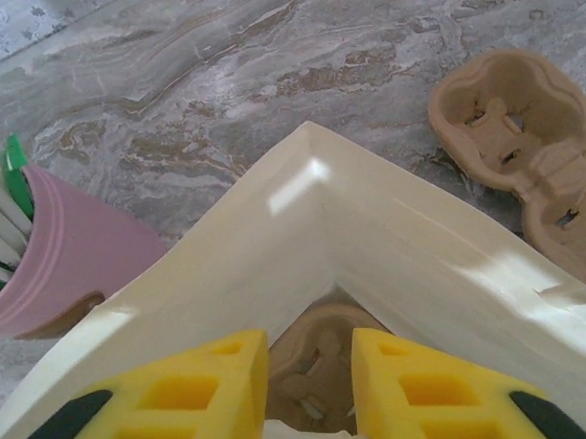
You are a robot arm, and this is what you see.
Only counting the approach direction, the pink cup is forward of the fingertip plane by 5.6 inches.
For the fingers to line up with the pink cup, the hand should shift 5.3 inches to the left.
